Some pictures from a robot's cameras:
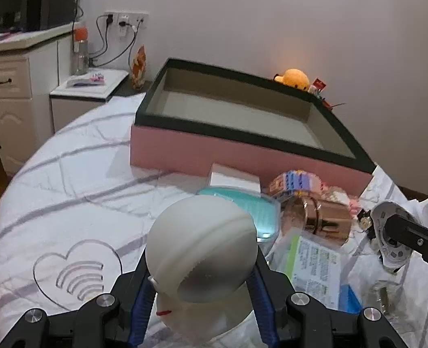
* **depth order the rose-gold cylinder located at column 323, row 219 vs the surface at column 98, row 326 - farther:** The rose-gold cylinder located at column 323, row 219
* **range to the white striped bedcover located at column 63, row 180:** 0.202 metres
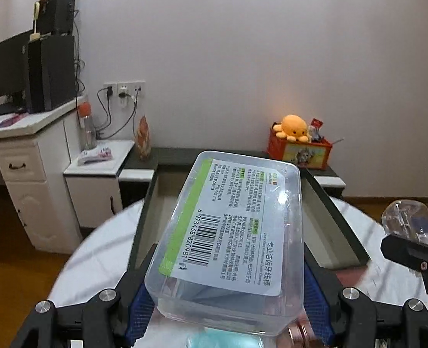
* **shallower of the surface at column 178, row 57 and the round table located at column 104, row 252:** The round table located at column 104, row 252
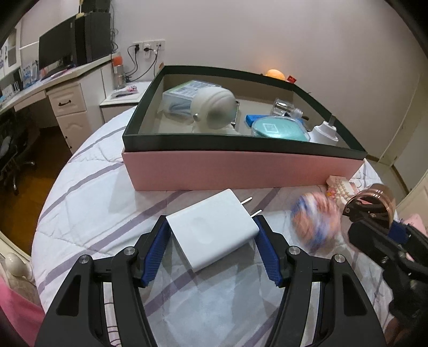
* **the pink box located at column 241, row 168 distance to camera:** 0.132 metres
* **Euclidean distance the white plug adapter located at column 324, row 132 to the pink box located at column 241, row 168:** 0.130 metres
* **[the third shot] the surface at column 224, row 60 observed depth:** 1.010 metres
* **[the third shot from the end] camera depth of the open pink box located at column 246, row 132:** 0.231 metres
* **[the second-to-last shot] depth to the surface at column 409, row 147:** 1.494 metres
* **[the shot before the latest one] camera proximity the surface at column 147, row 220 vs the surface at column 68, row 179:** The surface at column 147, row 220
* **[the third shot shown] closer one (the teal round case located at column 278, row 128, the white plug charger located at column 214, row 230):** The white plug charger
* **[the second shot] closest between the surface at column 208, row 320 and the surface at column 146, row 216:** The surface at column 208, row 320
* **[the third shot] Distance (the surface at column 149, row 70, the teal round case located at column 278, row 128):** 1.251 metres
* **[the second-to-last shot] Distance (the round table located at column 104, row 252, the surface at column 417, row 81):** 2.122 metres
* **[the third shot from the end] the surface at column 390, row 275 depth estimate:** 0.203 metres
